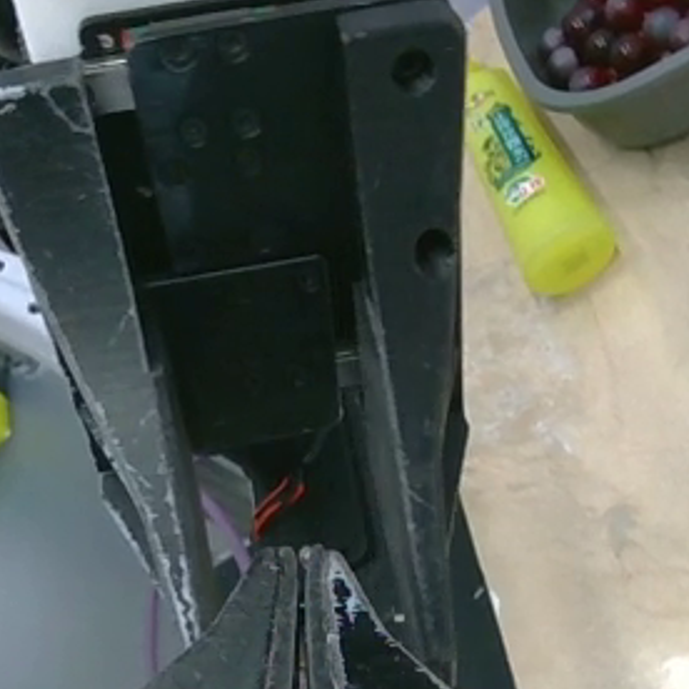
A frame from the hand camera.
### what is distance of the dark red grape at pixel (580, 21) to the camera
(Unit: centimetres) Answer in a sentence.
I'd estimate 51.3 centimeters.

